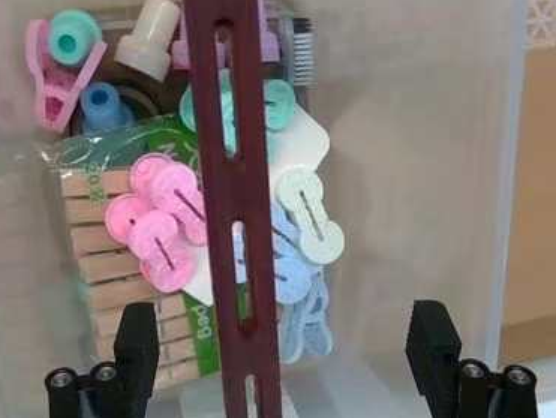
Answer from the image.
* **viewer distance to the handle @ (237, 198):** 16 cm.
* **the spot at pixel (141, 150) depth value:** 29 cm.
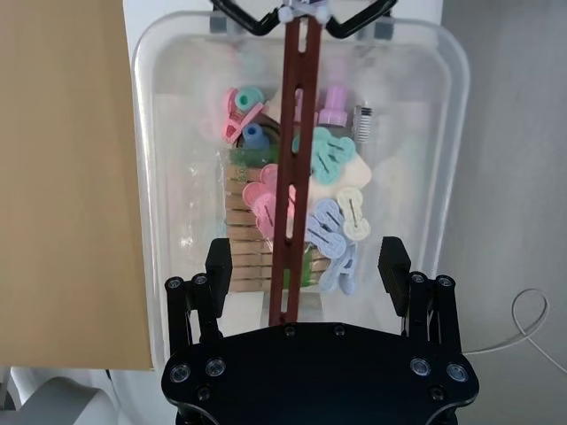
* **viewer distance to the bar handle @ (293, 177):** 19 cm.
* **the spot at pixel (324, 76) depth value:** 33 cm.
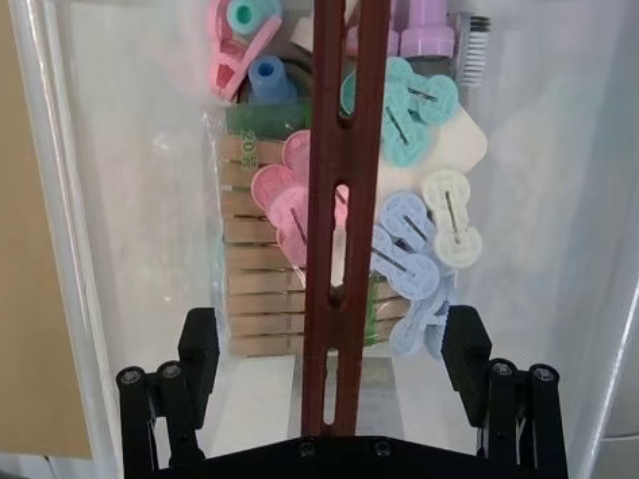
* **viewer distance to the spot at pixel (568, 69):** 29 cm.
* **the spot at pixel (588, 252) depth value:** 33 cm.
